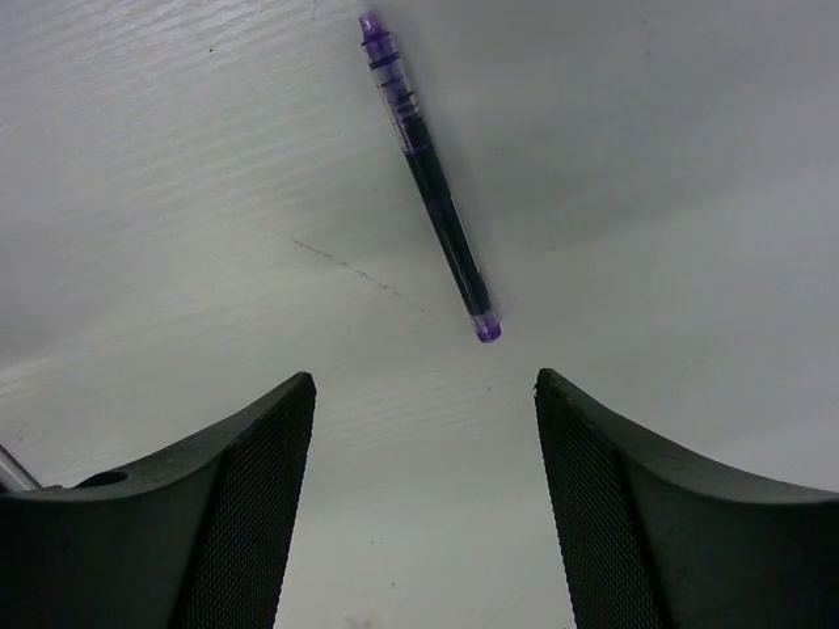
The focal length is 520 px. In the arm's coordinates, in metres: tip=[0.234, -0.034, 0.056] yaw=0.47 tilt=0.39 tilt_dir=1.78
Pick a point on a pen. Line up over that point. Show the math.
Pen: at (383, 55)
Going straight down, the gripper lands at: (407, 297)
Error right in the picture ≈ -0.006 m
Error up in the picture ≈ 0.084 m
Picture right, in the arm's axes = (cos(yaw), sin(yaw)) = (cos(0.47), sin(0.47)) = (0.892, 0.453)
Picture up, in the arm's axes = (-sin(yaw), cos(yaw)) = (-0.453, 0.892)
Move = error right × picture right + error up × picture up = -0.006 × (0.892, 0.453) + 0.084 × (-0.453, 0.892) = (-0.043, 0.072) m
New position = tip + move = (0.234, -0.034) + (-0.043, 0.072) = (0.191, 0.038) m
Distance to move = √((-0.043)² + 0.072²) = 0.084 m
Lined up before moving (within 0.02 m)? 0.084 ≥ 0.02, so no
